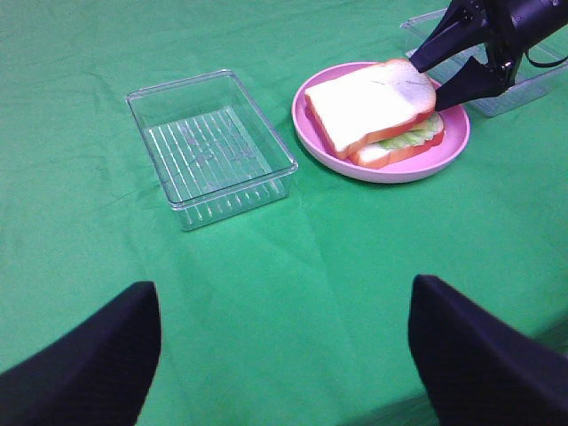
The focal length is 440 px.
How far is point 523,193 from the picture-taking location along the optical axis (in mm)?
490

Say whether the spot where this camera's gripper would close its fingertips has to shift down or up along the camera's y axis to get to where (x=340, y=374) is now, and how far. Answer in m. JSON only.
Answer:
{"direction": "down", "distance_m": 0.113}

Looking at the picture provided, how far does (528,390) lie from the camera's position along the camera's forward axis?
0.224ft

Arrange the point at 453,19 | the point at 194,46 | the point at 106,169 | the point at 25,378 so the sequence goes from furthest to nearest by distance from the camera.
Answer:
the point at 194,46, the point at 106,169, the point at 453,19, the point at 25,378

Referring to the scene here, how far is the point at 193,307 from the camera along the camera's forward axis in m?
0.388

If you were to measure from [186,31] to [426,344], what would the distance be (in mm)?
691

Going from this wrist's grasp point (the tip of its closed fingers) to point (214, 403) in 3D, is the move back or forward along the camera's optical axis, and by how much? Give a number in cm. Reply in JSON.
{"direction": "forward", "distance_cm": 21.6}

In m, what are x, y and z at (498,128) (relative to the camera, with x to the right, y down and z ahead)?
(0.276, -0.083, 0.564)

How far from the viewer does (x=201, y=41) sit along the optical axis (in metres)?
0.686

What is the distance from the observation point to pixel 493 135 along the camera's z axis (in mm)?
554

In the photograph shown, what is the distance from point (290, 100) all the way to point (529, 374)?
1.780ft

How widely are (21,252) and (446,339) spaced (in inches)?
17.06

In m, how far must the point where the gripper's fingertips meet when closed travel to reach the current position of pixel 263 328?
0.270

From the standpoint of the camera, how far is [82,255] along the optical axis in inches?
16.62

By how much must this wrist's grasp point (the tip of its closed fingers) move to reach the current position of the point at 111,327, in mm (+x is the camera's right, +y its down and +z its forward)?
(-35, -4, -30)

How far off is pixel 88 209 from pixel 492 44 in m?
0.442

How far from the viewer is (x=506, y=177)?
0.507 meters

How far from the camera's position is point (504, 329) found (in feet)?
0.294

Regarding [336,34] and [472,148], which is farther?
[336,34]

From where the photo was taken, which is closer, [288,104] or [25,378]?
[25,378]

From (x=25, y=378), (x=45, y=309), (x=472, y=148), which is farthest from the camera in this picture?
(x=472, y=148)

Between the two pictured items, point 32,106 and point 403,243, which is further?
point 32,106

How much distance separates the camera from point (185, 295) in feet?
1.299

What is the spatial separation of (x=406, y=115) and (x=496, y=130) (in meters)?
0.144

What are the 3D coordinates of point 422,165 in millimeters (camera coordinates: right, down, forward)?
(161, -32, 503)

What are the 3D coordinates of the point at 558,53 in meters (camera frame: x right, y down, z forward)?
(0.392, -0.198, 0.627)

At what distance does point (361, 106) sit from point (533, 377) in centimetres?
46.6
